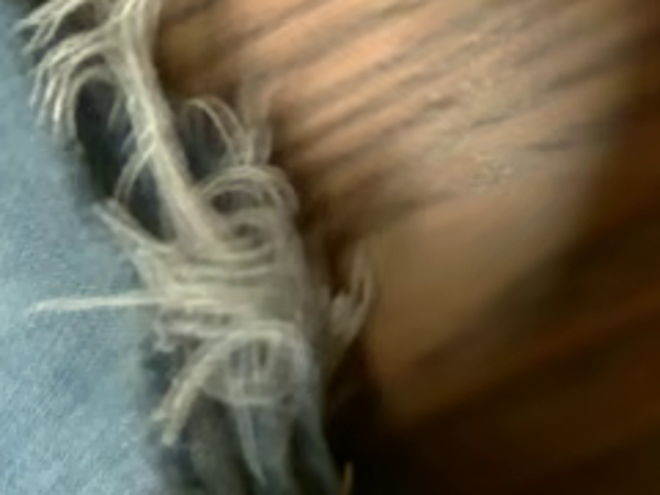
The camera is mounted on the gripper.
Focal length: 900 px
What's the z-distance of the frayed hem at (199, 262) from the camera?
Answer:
0.096 meters.
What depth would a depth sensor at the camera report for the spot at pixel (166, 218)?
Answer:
0.097 meters.
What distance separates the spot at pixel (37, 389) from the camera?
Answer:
0.109 meters.
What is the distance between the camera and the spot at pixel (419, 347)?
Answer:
0.093 meters.
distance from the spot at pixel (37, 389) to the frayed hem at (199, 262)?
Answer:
0.029 meters.
